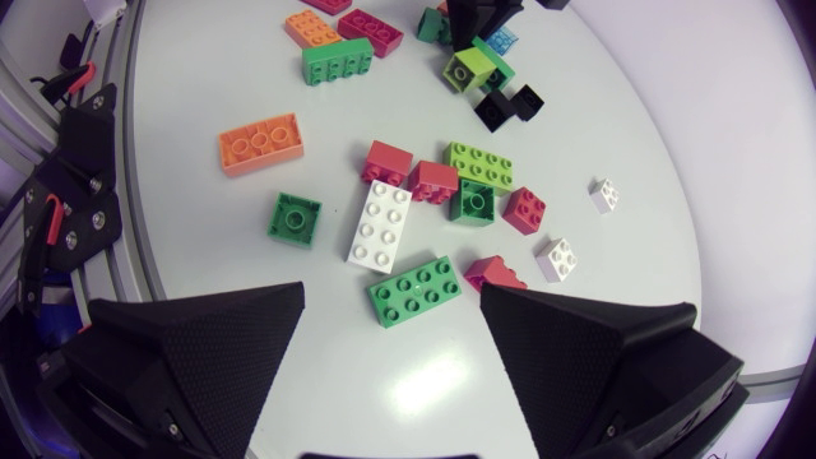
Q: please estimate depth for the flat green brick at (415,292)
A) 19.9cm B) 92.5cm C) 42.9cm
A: A
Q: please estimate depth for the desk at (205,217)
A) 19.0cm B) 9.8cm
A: A
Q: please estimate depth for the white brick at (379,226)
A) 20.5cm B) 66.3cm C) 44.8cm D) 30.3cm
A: A
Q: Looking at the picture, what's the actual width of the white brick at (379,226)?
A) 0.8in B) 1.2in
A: B
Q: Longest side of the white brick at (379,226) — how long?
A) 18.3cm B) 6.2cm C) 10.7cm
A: B
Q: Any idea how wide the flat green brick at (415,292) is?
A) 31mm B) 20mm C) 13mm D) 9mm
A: A
